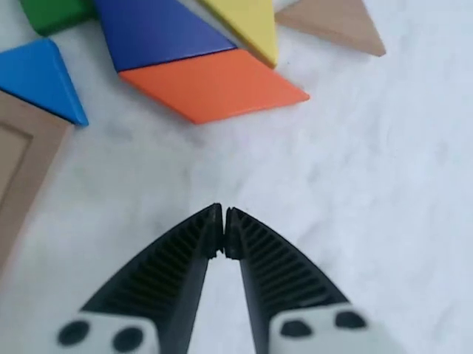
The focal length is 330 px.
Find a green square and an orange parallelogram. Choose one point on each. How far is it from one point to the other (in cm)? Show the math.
Green square: at (49, 16), depth ~ 12.4 cm
Orange parallelogram: at (217, 86), depth ~ 13.2 cm
Difference across the image ~ 6.6 cm
Depth difference = 13.2 - 12.4 = 0.8 cm
Distance = sqrt(difference across the image**2 + depth difference**2) = sqrt(6.6**2 + 0.8**2) = 6.6 cm
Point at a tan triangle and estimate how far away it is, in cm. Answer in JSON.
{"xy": [342, 22], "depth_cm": 13.4}
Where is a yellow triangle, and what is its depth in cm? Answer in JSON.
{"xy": [248, 18], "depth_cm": 13.0}
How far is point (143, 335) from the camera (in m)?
0.073
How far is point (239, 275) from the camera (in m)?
0.145
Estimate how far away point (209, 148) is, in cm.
14.0
